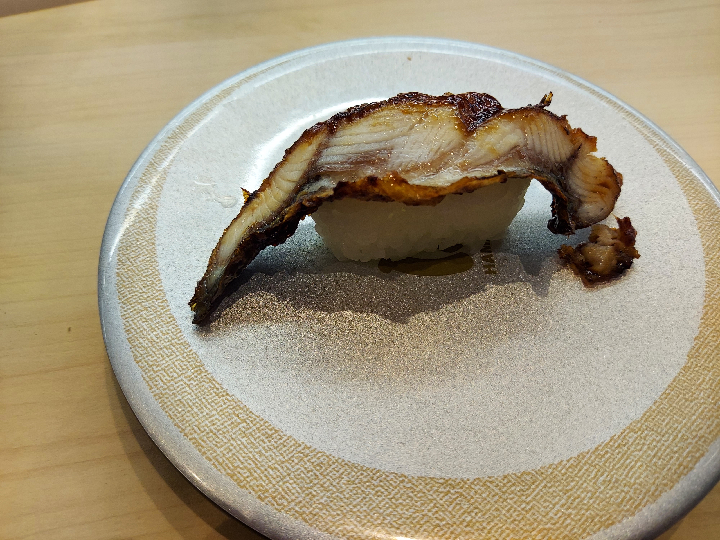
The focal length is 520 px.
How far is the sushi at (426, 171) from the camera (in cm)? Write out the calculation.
Edge pixels: (196, 285), (620, 184)
Real size ≈ 9.2 cm
Size in pixels = √((620 - 196)² + (285 - 184)²) = 436 px
Depth = focal length × real size / size in pixels = 520 × 9.2 / 436 = 11.0 cm
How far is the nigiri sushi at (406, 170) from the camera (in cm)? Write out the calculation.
Edge pixels: (196, 285), (622, 184)
Real size ≈ 9.2 cm
Size in pixels = √((622 - 196)² + (285 - 184)²) = 438 px
Depth = focal length × real size / size in pixels = 520 × 9.2 / 438 = 10.9 cm
